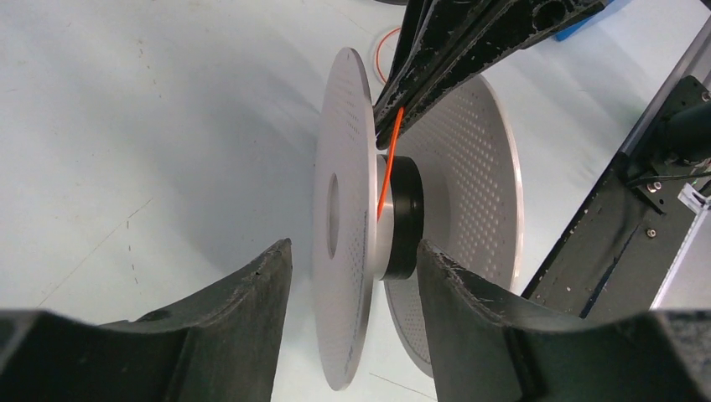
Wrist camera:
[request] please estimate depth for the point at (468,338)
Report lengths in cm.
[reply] Depth: 8.1 centimeters.
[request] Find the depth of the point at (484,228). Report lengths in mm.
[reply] Roughly 167 millimeters.
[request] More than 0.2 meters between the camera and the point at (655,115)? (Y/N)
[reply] Y
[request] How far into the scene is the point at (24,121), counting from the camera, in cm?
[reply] The depth is 29.0 centimeters.
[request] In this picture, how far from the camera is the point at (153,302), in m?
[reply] Somewhere near 0.284 meters.
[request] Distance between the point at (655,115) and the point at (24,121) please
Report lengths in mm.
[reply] Looks like 663 millimeters.
